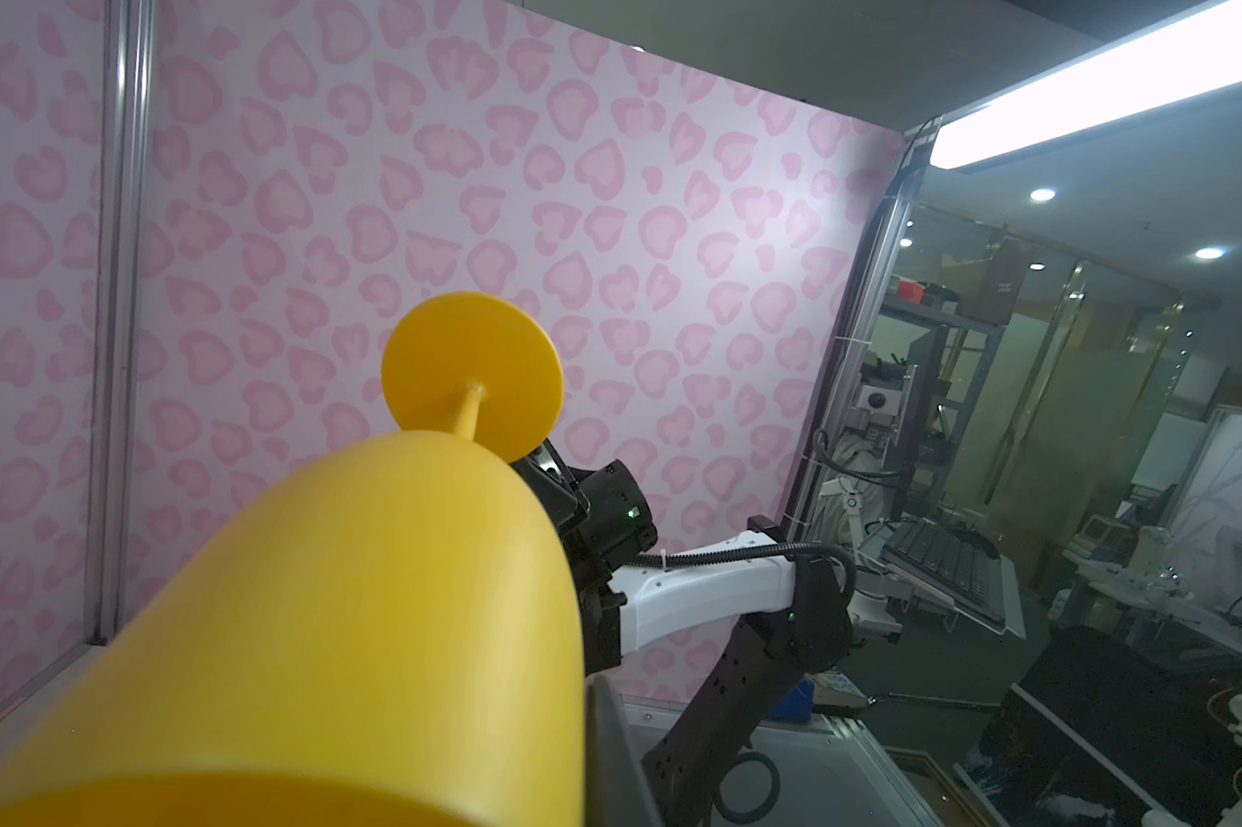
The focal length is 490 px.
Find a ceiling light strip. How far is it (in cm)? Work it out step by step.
Pixel: (1109, 86)
Opposite edges: (1105, 50), (1126, 118)
Size in the image = sqrt((1126 - 1105)^2 + (118 - 50)^2) = 71 px
Physical size: about 6.2 cm
Distance = focal length * physical size / size in the image = 490 * 6.2 / 71 = 42.8 cm
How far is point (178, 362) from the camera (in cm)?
68.4
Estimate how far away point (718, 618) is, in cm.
42.9
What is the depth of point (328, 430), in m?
0.731
